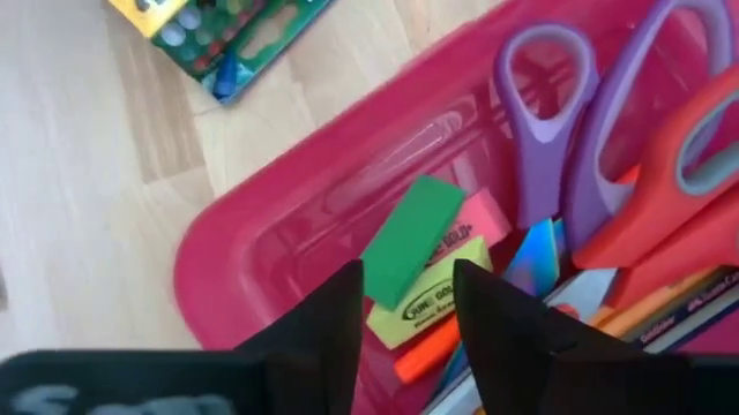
To face the yellow eraser located at column 427, row 304 head-on, the hand should translate 0.9cm to the right and 2.0cm down.
Relative to the jaws, the side-to-side position of the small pink eraser located at column 480, row 220 is 2.9cm to the right.
Along the camera's viewing axis, the yellow eraser located at column 427, row 304 is 12.9cm out.
Measured in the wrist cam image, the small pink eraser located at column 480, row 220's vertical distance from the end effector's aim line is 0.4cm up.
Looking down the gripper's axis, the fingertips are behind the small pink eraser located at column 480, row 220 by 3.0cm.
